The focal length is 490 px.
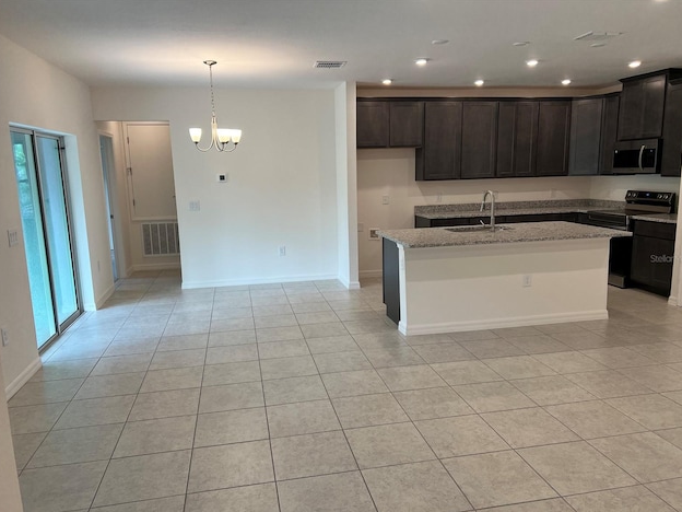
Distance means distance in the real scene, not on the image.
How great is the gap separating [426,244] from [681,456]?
7.03 ft

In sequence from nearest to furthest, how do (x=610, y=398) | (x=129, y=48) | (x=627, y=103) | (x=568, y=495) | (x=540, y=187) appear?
(x=568, y=495) < (x=610, y=398) < (x=129, y=48) < (x=627, y=103) < (x=540, y=187)

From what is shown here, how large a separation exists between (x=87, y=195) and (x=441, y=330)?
4.08 meters

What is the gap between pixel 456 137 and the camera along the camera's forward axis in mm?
6394

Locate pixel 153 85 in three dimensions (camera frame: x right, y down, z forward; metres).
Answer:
(-2.21, -2.00, 5.75)

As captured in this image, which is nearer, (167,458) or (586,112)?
(167,458)

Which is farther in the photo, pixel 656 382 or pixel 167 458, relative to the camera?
pixel 656 382

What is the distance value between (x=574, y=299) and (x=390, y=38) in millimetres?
2892

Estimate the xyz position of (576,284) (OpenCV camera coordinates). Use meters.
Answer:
(2.22, 0.27, 4.57)

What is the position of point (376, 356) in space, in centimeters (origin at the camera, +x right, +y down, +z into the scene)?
(28, 80, 388)

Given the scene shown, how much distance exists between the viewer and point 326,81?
18.4 ft

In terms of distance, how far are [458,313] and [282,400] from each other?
1.94 metres

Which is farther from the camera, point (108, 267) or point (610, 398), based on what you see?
point (108, 267)

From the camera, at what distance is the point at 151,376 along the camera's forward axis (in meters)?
3.61

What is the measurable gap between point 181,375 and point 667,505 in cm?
301

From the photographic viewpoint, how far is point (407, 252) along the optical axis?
4.18 m

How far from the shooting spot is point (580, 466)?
2.40 meters

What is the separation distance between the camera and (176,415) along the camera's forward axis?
9.91ft

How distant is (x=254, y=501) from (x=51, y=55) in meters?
4.05

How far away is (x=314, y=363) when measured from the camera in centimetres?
376

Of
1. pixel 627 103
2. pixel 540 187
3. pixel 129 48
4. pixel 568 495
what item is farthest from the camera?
pixel 540 187

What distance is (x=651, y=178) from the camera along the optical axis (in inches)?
237

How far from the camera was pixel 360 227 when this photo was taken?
6.66 metres
